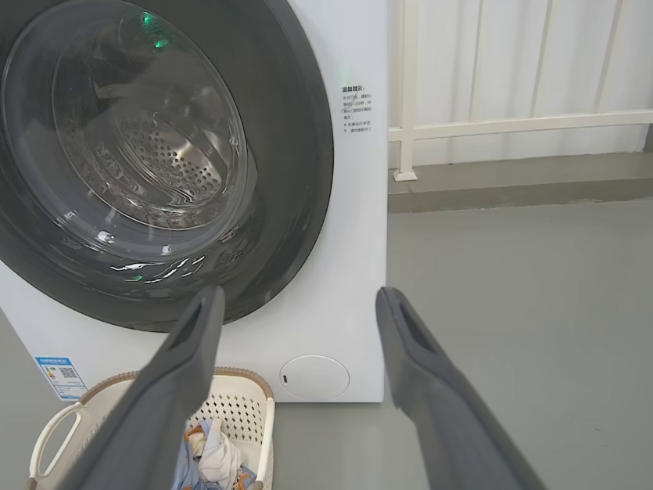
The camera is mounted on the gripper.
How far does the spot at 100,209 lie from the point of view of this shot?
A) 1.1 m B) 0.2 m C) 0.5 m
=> C
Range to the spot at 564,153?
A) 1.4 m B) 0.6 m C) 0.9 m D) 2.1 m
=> A
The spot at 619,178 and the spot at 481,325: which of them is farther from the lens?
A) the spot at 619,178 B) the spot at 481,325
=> A
